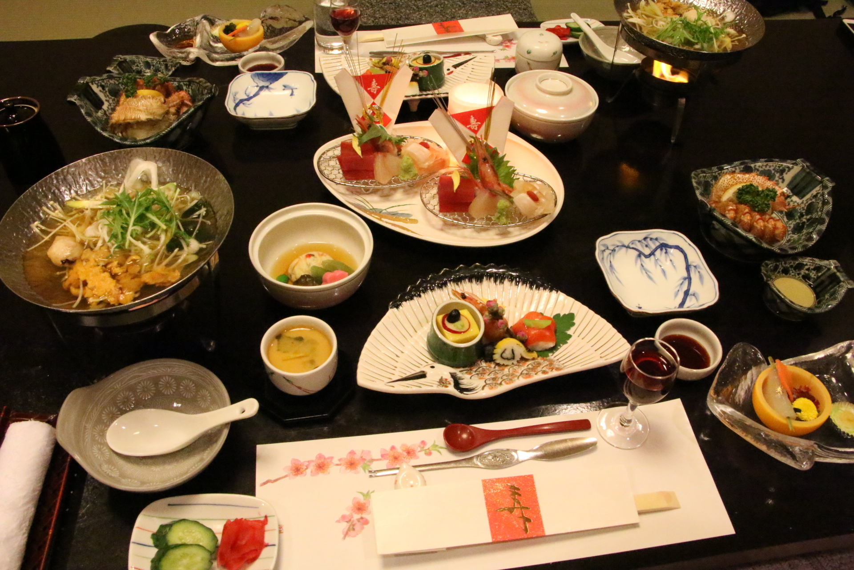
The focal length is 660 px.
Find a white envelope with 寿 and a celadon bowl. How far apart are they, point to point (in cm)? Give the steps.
White envelope with 寿: at (502, 508), depth: about 51.5 cm
Celadon bowl: at (142, 396), depth: about 56.6 cm
Difference across the image: about 31.4 cm
Depth difference = 56.6 - 51.5 = 5.1 cm
Total distance = sqrt(difference across the image^2 + depth difference^2) = sqrt(31.4^2 + 5.1^2) = 31.8 cm
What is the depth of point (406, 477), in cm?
54.1
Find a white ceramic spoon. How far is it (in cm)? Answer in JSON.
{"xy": [170, 427], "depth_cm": 53.7}
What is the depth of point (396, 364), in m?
0.601
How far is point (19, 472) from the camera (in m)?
0.501
